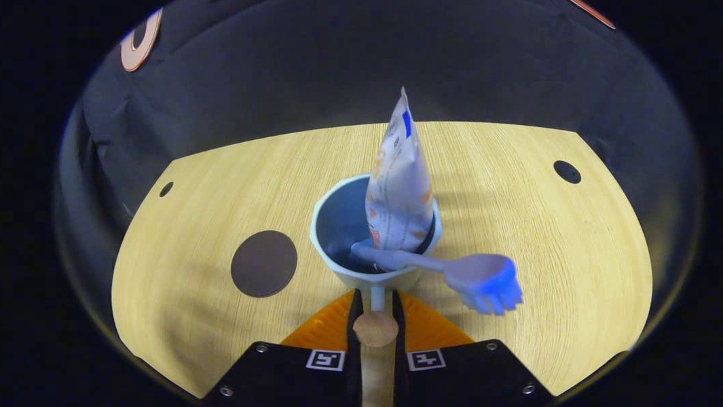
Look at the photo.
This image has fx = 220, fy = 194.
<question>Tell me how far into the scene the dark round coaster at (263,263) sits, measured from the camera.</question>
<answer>8.4 inches.</answer>
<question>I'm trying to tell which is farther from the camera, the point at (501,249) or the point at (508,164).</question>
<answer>The point at (508,164).</answer>
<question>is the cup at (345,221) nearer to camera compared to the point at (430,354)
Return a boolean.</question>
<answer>False</answer>
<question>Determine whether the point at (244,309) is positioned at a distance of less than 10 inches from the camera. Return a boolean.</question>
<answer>True</answer>
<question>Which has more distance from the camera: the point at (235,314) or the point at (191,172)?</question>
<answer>The point at (191,172).</answer>
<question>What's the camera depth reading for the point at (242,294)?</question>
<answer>7.5 inches.</answer>
